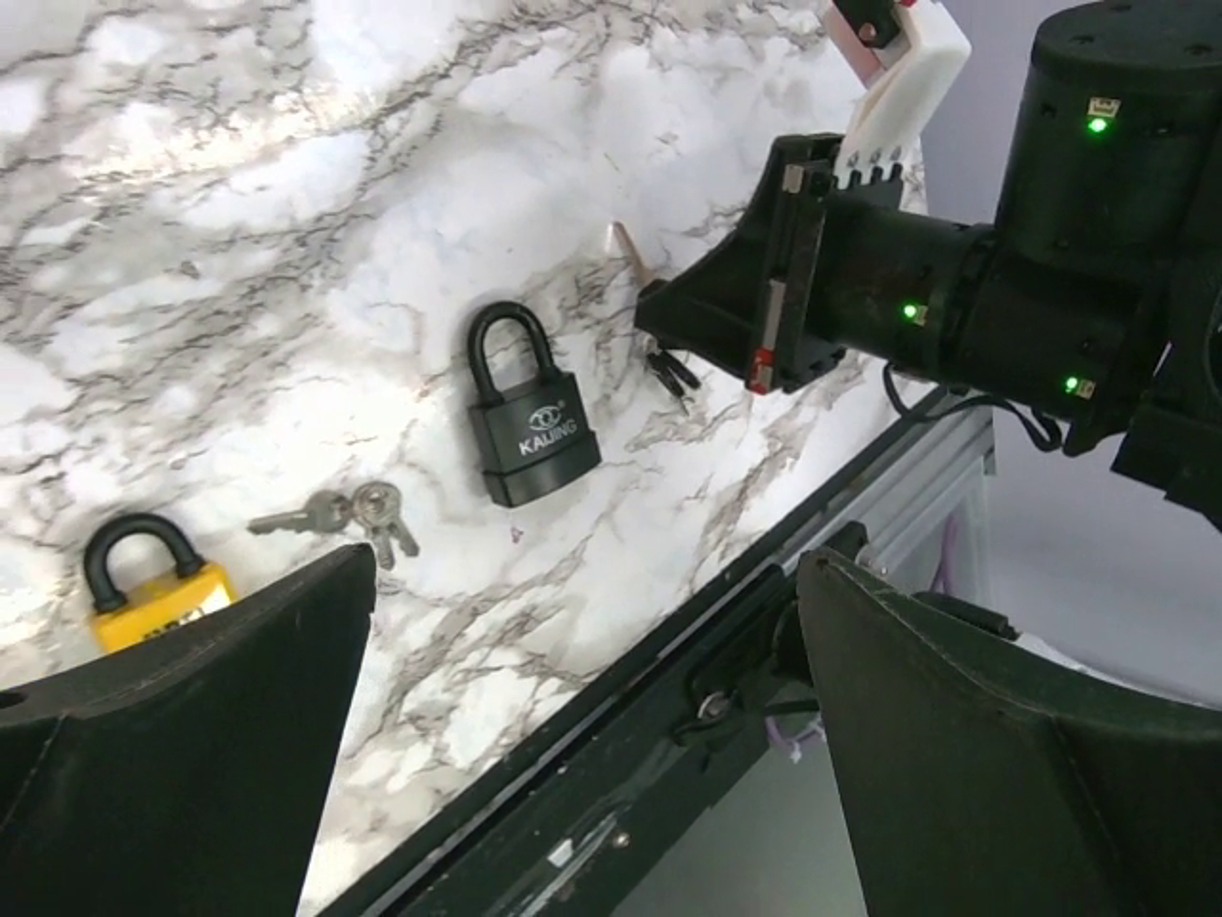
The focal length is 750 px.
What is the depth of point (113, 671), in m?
0.085
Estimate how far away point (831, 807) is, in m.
0.629
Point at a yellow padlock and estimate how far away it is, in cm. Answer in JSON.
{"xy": [197, 587], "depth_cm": 26.2}
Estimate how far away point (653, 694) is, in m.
0.463
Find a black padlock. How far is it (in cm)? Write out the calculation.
Position in the image: (537, 440)
Edge pixels: (487, 306), (551, 492)
Apparent size = √((551 − 487)² + (492 − 306)²) = 197 px
Physical size ≈ 8.8 cm
Depth = focal length × physical size ÷ apparent size = 750 × 8.8 ÷ 197 = 33.5 cm
